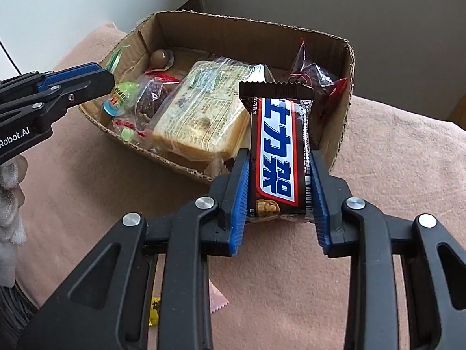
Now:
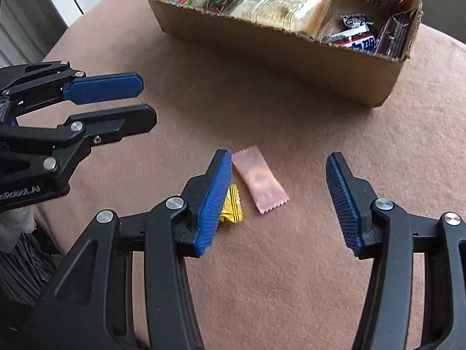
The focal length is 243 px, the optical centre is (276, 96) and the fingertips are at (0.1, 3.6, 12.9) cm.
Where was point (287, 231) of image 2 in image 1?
[231, 326]
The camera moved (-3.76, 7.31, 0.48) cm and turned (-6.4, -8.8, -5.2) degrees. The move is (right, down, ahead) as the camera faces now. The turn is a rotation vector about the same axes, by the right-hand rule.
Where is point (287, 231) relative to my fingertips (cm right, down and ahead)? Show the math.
Match in image 1: (231, 326)
Lens distortion: too large to triangulate
Estimated depth ≈ 14.2 cm
Right of the camera ≈ 0.7 cm
Down from the camera ≈ 8.8 cm
Offset = (right, down, depth) - fingertips = (0.7, 8.8, 14.2) - (0.1, 3.6, 12.9) = (0.6, 5.2, 1.3) cm
Between the fingers? no
